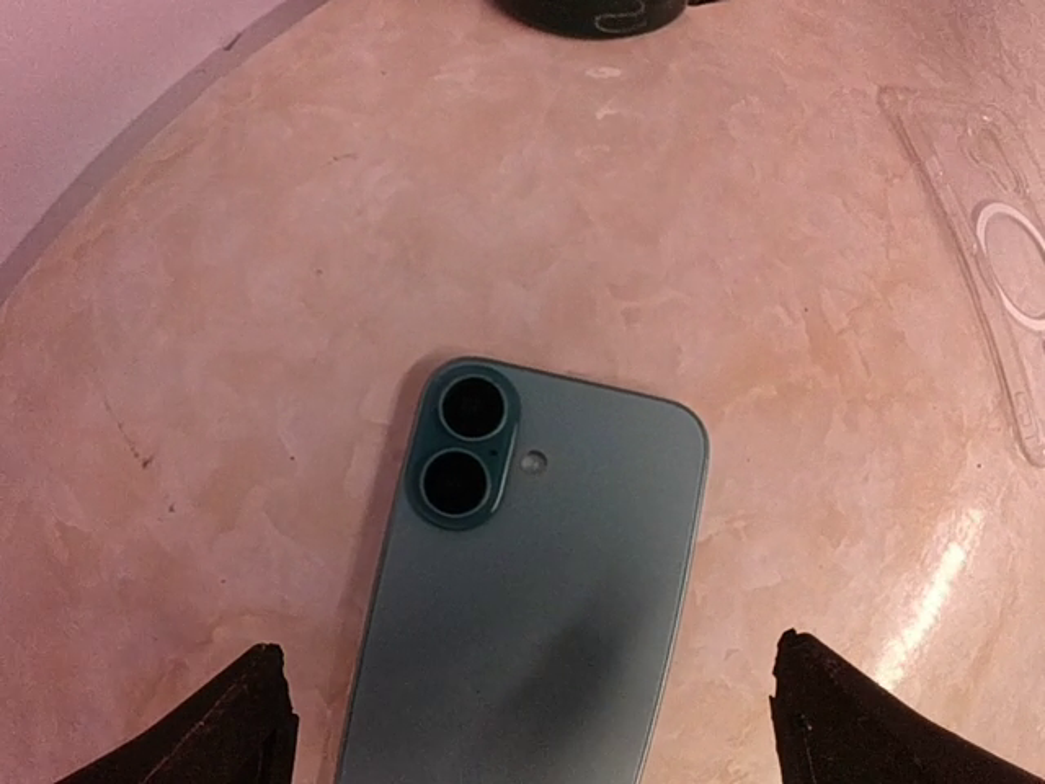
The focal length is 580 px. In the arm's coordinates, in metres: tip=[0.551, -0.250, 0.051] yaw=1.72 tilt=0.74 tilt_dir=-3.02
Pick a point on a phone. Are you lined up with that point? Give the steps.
Phone: at (513, 665)
Where the gripper would land if lowered vertically: (528, 654)
Error right in the image ≈ -0.003 m
Error up in the image ≈ -0.003 m
Image right, in the arm's axes = (cos(yaw), sin(yaw)) = (cos(1.72), sin(1.72)) = (-0.149, 0.989)
Image up, in the arm's axes = (-sin(yaw), cos(yaw)) = (-0.989, -0.149)
Move = error right * image right + error up * image up = -0.003 * (-0.149, 0.989) + (-0.003) * (-0.989, -0.149) = (0.003, -0.003) m
Goal = tip + move = (0.551, -0.250) + (0.003, -0.003) = (0.554, -0.253) m
Length of the move = sqrt(0.003^2 + (-0.003)^2) = 0.004 m
Lined up (within 0.02 m)? 0.004 < 0.02, so yes
